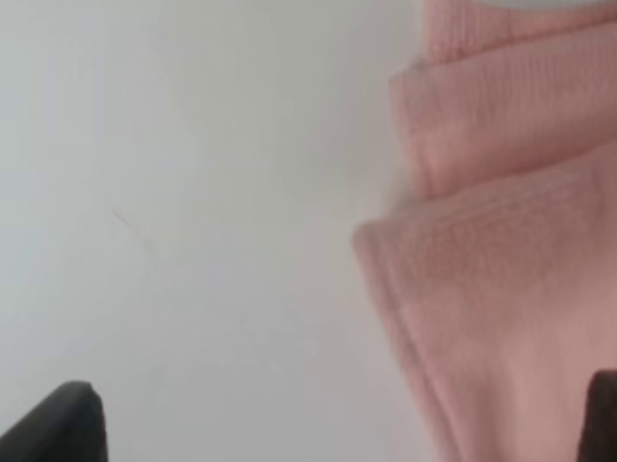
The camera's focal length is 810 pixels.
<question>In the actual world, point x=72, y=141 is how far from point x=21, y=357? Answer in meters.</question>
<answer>0.058 m.</answer>
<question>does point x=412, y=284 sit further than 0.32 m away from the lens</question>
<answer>No.</answer>
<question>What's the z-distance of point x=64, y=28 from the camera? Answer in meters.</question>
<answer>0.172 m.</answer>
